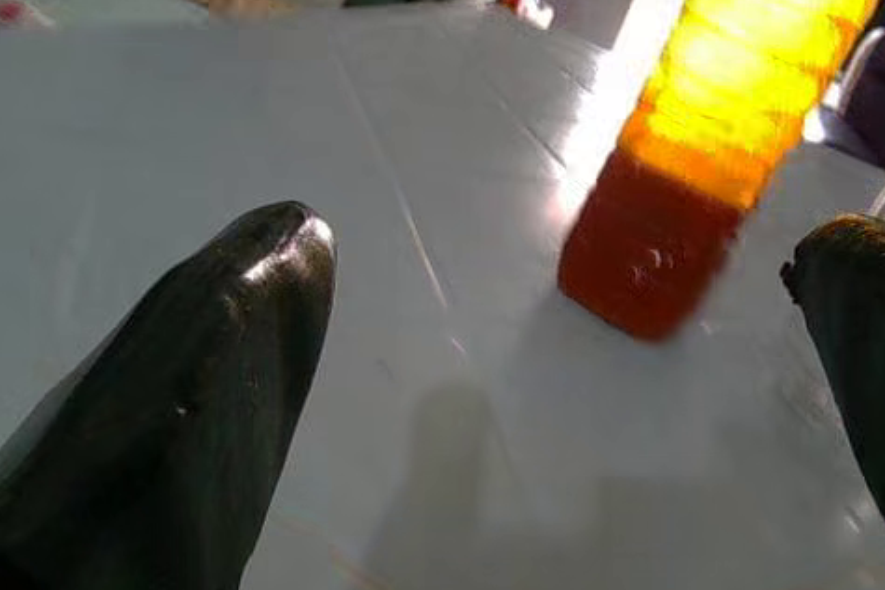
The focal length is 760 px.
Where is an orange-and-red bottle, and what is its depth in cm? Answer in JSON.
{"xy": [731, 118], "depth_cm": 24.9}
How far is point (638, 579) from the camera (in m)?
0.18
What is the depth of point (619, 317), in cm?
28.0
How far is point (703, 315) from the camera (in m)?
0.32
